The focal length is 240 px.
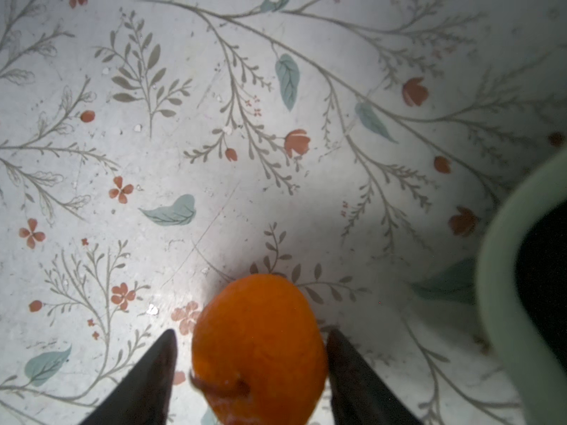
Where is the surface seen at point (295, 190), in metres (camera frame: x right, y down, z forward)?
(0.004, -0.010, 0.110)

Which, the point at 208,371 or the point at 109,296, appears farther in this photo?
the point at 109,296

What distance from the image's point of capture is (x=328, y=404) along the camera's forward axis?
0.380ft

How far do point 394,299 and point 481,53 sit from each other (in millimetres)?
103

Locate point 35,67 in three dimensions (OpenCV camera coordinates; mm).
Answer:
(-126, -69, 104)

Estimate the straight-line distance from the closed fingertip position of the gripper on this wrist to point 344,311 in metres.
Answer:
0.045

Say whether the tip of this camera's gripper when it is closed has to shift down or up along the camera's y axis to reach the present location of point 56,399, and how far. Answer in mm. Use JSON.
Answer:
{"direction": "down", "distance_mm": 45}

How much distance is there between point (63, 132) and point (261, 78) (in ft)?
0.337

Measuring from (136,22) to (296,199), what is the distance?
0.110 meters

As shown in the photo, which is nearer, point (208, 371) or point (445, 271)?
point (208, 371)

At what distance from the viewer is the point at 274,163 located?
0.359 ft

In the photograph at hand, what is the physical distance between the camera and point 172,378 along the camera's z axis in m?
0.086

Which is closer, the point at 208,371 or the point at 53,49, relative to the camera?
the point at 208,371

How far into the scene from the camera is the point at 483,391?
117 millimetres

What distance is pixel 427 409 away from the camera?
11.7cm

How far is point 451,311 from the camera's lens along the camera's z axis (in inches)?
4.51

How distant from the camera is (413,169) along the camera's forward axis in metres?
0.111

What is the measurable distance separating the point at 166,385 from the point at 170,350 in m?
0.010

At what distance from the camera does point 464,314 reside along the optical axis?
0.376ft

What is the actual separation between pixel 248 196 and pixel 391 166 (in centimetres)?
6.4

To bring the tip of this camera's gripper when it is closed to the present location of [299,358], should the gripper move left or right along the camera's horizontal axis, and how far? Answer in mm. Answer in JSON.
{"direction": "right", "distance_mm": 18}

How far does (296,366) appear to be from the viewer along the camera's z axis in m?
0.074

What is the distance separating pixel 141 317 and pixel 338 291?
0.096m

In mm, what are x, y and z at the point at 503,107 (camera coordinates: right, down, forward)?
(89, -41, 110)

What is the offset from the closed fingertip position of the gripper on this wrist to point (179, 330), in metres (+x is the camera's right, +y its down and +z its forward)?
(-0.037, 0.006, 0.018)
